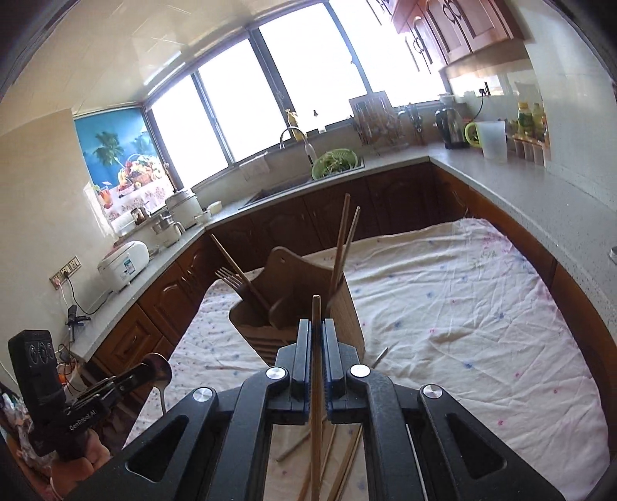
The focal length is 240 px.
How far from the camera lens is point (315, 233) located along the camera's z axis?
1.369 m

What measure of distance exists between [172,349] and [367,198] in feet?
4.310

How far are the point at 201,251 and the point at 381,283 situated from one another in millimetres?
1297

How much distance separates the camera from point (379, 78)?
1.361 m

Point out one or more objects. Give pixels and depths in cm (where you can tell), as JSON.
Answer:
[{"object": "single wooden chopstick", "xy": [316, 347]}, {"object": "fork", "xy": [230, 276]}, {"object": "table", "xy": [463, 308], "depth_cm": 31.8}]

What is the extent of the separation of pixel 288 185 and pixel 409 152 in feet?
2.742

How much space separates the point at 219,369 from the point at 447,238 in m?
0.545

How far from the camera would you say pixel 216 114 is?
1714 mm

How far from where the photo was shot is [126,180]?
147.1 centimetres

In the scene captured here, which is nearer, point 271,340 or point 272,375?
point 272,375

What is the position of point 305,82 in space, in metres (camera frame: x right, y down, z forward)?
(-0.059, -1.443, 1.474)

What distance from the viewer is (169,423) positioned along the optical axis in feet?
0.155

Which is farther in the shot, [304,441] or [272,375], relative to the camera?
[304,441]

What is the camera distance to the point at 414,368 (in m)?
0.277

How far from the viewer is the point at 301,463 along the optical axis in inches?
8.45

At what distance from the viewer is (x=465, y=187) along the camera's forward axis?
26.68 inches

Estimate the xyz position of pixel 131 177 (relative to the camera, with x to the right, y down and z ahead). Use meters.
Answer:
(-1.596, -0.763, 1.522)

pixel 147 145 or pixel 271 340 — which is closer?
pixel 271 340
